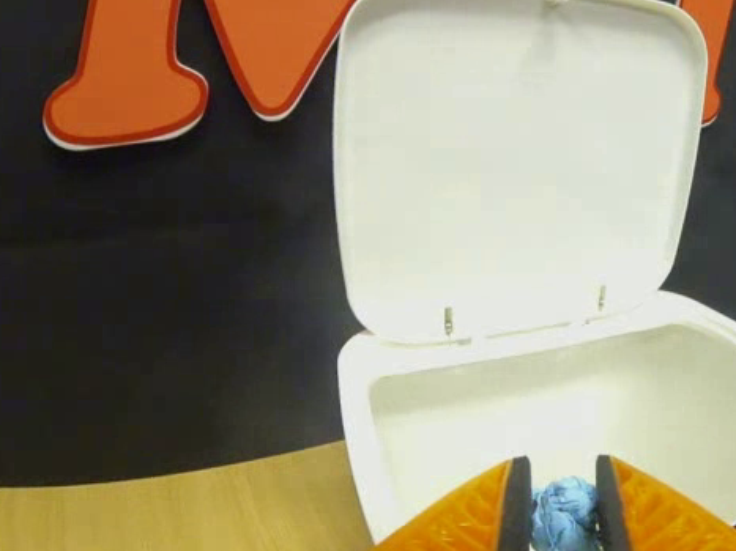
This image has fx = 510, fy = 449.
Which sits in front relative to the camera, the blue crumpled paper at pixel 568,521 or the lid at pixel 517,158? The blue crumpled paper sits closer.
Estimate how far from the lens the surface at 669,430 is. About 25.6 cm.
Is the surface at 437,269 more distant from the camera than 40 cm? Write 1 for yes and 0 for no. 0
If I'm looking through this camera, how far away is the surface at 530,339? The depth is 25.2 cm.
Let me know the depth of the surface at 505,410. It's 27.4 cm away.
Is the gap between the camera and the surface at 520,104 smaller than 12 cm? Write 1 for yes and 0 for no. 0
